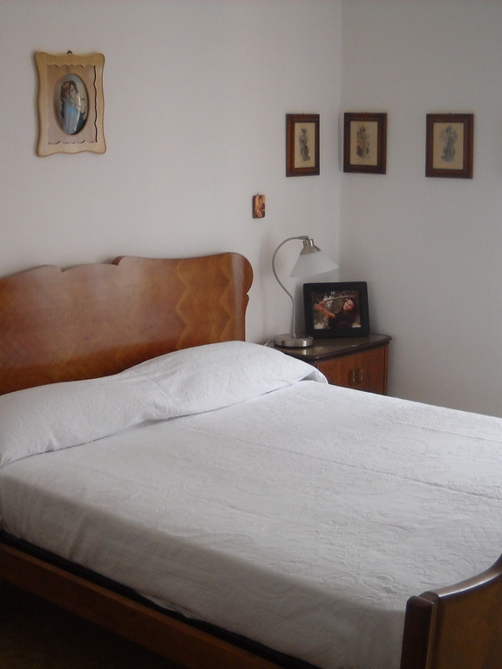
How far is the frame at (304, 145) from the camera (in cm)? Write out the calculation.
Edges: (303, 113), (303, 176)
Physical size: about 27.9 cm
Size in the image = 176 - 113 = 63 px
Focal length: about 1060 px
Distance = focal length * physical size / size in the image = 1060 * 27.9 / 63 = 469.4 cm
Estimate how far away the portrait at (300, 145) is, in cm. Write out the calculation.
Edges: (302, 113), (302, 176)
Physical size: about 27.9 cm
Size in the image = 176 - 113 = 63 px
Distance = focal length * physical size / size in the image = 1060 * 27.9 / 63 = 469.4 cm
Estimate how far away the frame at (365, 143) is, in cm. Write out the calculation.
Edges: (365, 112), (365, 173)
Physical size: about 27.4 cm
Size in the image = 173 - 112 = 61 px
Distance = focal length * physical size / size in the image = 1060 * 27.4 / 61 = 476.1 cm
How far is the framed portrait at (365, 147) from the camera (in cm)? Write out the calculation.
Edges: (365, 112), (365, 173)
Physical size: about 27.4 cm
Size in the image = 173 - 112 = 61 px
Distance = focal length * physical size / size in the image = 1060 * 27.4 / 61 = 476.1 cm
